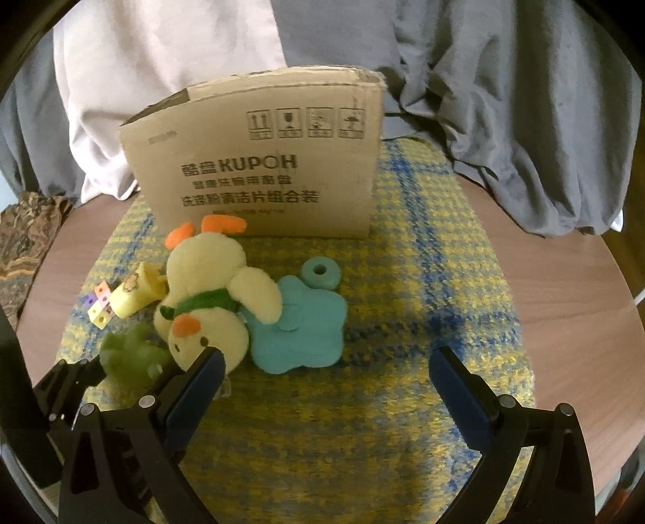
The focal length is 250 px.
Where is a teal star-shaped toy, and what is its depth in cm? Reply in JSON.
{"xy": [299, 333], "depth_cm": 16.3}
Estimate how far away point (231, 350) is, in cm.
14.3
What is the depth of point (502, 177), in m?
0.292
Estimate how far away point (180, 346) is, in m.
0.134
